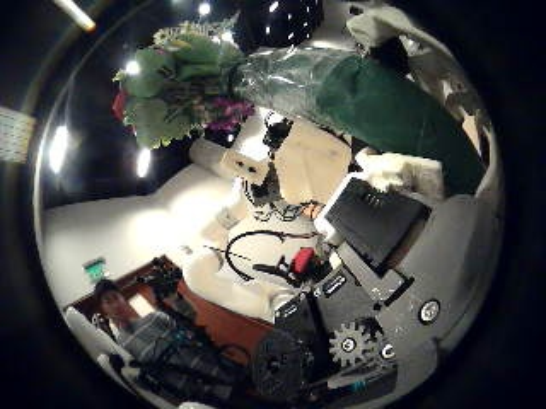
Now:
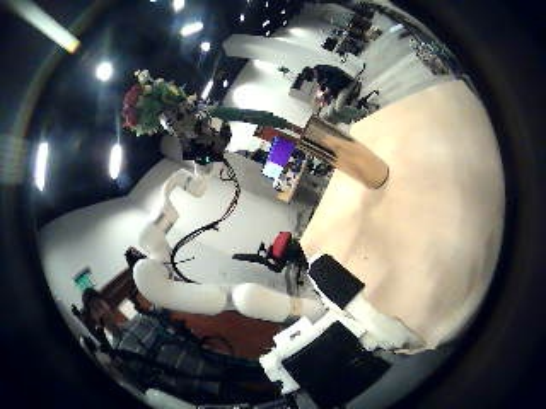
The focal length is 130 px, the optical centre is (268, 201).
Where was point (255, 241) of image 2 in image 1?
[275, 253]
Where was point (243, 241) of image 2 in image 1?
[264, 252]
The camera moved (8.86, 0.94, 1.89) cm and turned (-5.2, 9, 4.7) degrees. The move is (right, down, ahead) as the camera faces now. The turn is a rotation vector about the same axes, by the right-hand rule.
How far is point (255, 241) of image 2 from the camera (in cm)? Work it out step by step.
Same point in image 1: (275, 253)
Lens distortion: small
Without the rotation = (275, 253) rotated by (5.2, -9, -4.7) degrees = (258, 240)
Disparity in x = 258 - 255 = 3 px, too small to triangulate
Depth by eye ≈ 245.1 cm
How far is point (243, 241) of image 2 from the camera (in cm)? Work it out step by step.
Same point in image 1: (264, 252)
Lens distortion: small
Without the rotation = (264, 252) rotated by (5.2, -9, -4.7) degrees = (247, 240)
Disparity in x = 247 - 243 = 4 px, too small to triangulate
Depth by eye ≈ 237.9 cm
